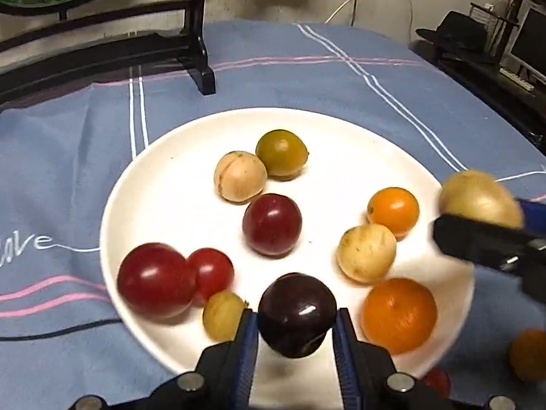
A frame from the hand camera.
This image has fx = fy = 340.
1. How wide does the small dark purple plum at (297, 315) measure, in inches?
That'd be about 1.0 inches.
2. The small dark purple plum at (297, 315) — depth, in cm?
Somewhere near 10.7 centimeters.
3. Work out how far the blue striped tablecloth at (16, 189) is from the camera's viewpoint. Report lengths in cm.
Estimated at 22.9 centimeters.
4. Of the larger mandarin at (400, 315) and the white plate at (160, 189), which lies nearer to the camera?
Pretty sure it's the larger mandarin.
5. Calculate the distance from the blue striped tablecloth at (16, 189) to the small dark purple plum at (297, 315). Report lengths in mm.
The distance is about 283 millimeters.
